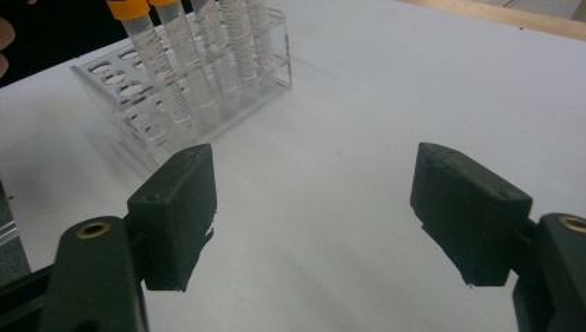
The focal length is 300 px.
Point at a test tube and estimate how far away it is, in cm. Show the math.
Position in the image: (184, 50)
Edge pixels: (178, 62), (198, 53)
Size in pixels = sqrt((198 - 178)**2 + (62 - 53)**2) = 22 px
Actual size ~ 1.6 cm
Distance from the camera = focal length * actual size / size in pixels = 300 * 1.6 / 22 = 21.8 cm
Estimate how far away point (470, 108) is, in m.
0.258
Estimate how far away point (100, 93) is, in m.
0.201
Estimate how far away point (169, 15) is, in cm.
19.3
